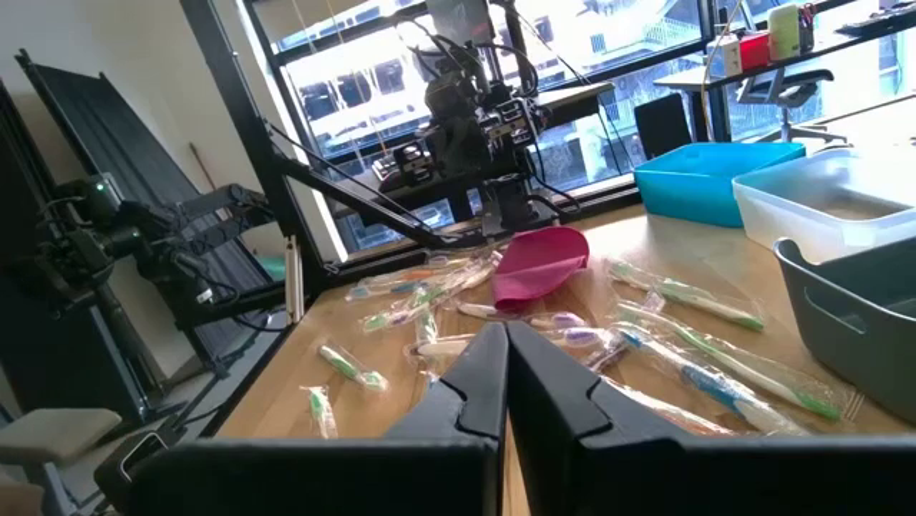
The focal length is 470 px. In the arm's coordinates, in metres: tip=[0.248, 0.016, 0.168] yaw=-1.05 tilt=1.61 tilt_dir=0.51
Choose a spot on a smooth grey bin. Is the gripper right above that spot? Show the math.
Smooth grey bin: at (873, 323)
Spot straight below the gripper: below the image
Offset right in the image ≈ 0.177 m
Offset up in the image ≈ 0.124 m
Image right, in the arm's axes = (cos(yaw), sin(yaw)) = (cos(-1.05), sin(-1.05)) = (0.498, -0.867)
Image up, in the arm's axes = (-sin(yaw), cos(yaw)) = (0.867, 0.498)
Move = offset right · image right + offset up · image up = 0.177 · (0.498, -0.867) + 0.124 · (0.867, 0.498) = (0.196, -0.092) m
Target = tip + move = (0.248, 0.016) + (0.196, -0.092) = (0.444, -0.076) m
Length of the move = √(0.196² + (-0.092)²) = 0.217 m
Lined up (within 0.02 m)? 0.217 ≥ 0.02, so no
